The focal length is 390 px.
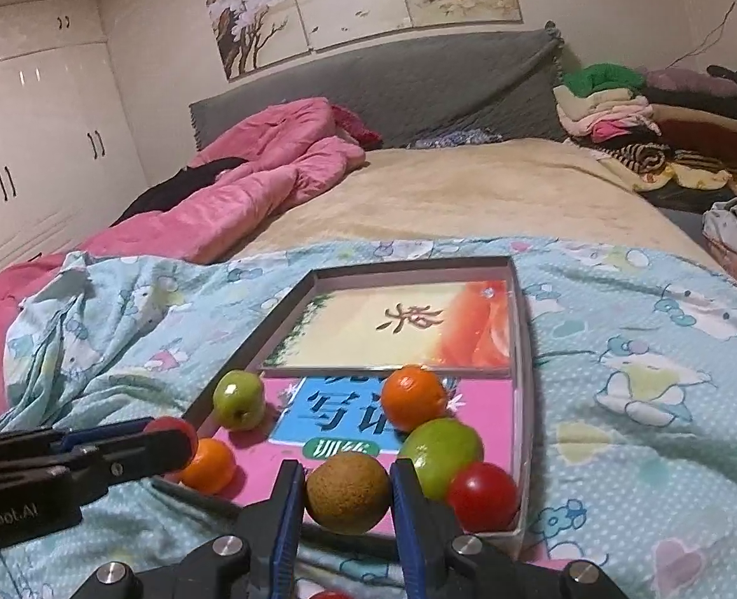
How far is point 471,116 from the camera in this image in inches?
68.60

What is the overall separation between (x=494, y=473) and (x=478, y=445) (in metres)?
0.032

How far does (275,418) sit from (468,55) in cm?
199.8

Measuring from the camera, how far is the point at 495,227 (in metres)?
0.565

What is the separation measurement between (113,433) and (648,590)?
0.254 meters

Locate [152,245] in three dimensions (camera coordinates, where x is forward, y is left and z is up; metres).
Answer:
(0.610, 0.375, 0.109)

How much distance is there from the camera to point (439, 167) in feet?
3.661

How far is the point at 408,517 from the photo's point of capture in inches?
3.26

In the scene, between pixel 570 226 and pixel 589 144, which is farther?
pixel 589 144

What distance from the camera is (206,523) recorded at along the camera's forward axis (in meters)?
0.179

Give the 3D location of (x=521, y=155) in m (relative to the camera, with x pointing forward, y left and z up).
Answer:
(1.133, -0.486, 0.480)

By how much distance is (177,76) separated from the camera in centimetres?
212.6

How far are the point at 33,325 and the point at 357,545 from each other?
47.8 centimetres

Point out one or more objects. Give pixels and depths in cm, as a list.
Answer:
- brown kiwi [346,494]: 9.6 cm
- shallow cardboard box [522,331]: 26.7 cm

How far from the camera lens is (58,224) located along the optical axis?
1801 millimetres

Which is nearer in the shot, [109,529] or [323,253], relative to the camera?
[109,529]

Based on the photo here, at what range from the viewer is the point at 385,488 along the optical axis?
101 mm

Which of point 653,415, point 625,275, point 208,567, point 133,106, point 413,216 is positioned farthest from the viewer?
point 133,106
